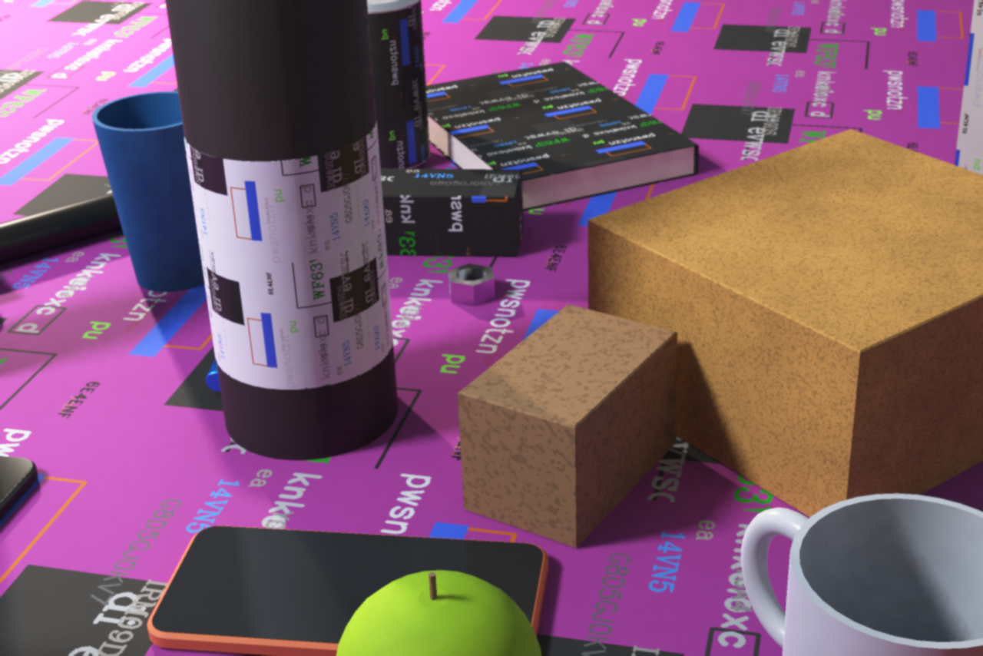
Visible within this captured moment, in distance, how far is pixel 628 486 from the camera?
0.677 m

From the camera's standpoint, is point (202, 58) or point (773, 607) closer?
point (773, 607)

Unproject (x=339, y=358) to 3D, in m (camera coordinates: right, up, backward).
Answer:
(-0.071, -0.014, -0.694)

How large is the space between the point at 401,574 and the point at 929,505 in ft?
0.723

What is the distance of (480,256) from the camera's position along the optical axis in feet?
2.983

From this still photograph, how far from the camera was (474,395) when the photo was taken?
63.9cm

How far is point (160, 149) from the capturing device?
0.830 m

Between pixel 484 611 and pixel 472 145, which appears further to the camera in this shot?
pixel 472 145

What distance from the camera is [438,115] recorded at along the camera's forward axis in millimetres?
1069

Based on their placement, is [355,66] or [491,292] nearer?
[355,66]

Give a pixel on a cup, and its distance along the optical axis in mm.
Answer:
(152, 187), 842 mm

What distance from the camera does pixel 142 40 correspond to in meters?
1.337

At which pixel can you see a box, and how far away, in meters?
(815, 315), 0.628 meters

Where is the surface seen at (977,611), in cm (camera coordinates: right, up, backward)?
(17.3, -10.1, -52.6)

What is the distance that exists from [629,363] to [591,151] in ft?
1.192

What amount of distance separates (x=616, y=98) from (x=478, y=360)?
1.186 ft

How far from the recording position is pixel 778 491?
2.197 ft

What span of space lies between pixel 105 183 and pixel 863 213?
0.555 metres

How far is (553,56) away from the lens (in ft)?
4.112
